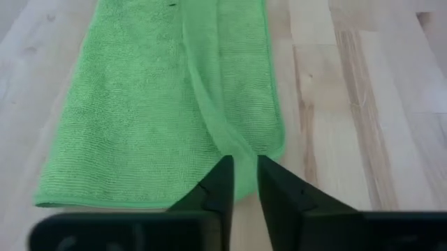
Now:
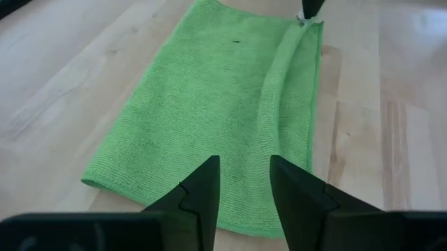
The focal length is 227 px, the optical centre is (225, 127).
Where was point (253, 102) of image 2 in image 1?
[206, 67]
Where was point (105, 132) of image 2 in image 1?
[50, 143]
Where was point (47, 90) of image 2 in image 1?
out of view
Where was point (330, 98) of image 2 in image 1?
[285, 43]
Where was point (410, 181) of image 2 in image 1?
[376, 107]
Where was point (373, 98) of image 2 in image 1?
[327, 33]
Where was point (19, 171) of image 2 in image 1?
out of view
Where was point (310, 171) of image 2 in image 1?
[281, 123]
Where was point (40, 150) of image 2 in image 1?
out of view
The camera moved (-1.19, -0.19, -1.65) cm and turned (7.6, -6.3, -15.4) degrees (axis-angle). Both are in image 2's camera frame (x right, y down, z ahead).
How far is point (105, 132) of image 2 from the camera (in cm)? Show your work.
In image 1: (50, 143)
Lens distortion: small
Corrected for the turn = (50, 143) rotated by (-7.6, 6.3, 15.4) degrees = (84, 130)
Parallax in x = 84 - 105 = -21 px
Pixels from centre = 84 - 225 = -141 px
Depth = (focal length × move right - pixels from centre × move ahead) / parallax = (227 × (-1.19) - (-141) × (-1.65)) / (-21) = (-270.13 - 232.65) / (-21) = -502.78 / (-21) = 23.9 cm
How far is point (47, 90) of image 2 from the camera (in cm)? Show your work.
In image 1: out of view, so can't triangulate
Depth by eye ≈ 26.2 cm
